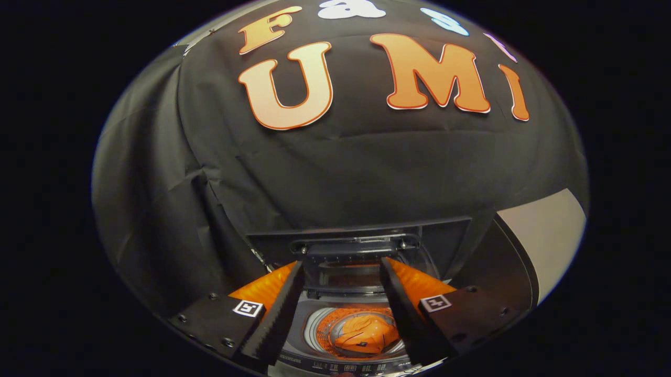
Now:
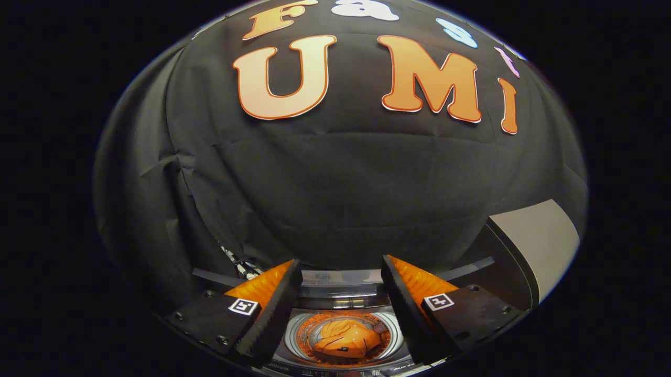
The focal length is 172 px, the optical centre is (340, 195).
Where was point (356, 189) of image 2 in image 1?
[374, 188]
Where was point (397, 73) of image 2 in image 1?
[397, 71]
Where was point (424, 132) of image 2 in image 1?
[435, 127]
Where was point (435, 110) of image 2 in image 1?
[442, 104]
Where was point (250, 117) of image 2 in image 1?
[266, 129]
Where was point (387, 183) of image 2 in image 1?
[404, 181]
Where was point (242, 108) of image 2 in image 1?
[257, 121]
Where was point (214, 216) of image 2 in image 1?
[243, 221]
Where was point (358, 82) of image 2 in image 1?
[361, 85]
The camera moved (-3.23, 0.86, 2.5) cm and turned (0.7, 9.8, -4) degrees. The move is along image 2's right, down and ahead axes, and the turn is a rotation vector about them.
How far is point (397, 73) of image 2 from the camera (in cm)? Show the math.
In image 1: (397, 71)
Lens distortion: too large to triangulate
Depth: about 34.3 cm
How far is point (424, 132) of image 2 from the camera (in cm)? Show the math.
In image 1: (435, 127)
Lens distortion: too large to triangulate
Depth: about 44.0 cm
